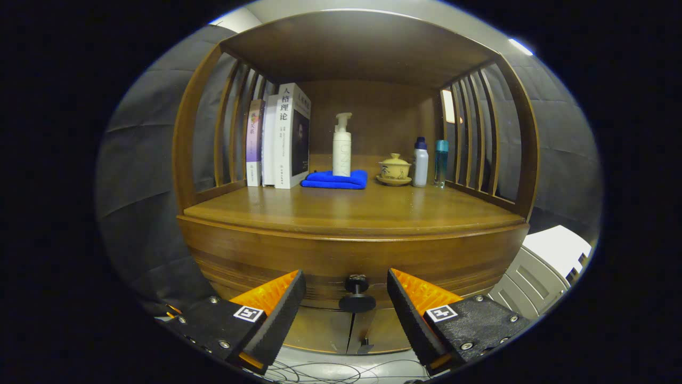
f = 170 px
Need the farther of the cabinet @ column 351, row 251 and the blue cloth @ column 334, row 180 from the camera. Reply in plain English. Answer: Between the cabinet @ column 351, row 251 and the blue cloth @ column 334, row 180, the one lying at greater depth is the blue cloth.
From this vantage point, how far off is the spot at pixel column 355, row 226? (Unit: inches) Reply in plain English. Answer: Along the camera's viewing axis, the spot at pixel column 355, row 226 is 7.1 in out.
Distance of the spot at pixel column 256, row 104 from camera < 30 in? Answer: yes
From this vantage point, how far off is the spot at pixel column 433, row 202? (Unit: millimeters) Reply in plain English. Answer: Measured from the camera, the spot at pixel column 433, row 202 is 268 mm away.
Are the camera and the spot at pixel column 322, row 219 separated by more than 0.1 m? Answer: yes
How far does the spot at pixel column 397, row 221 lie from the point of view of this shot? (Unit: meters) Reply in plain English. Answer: The camera sees the spot at pixel column 397, row 221 at a depth of 0.191 m.
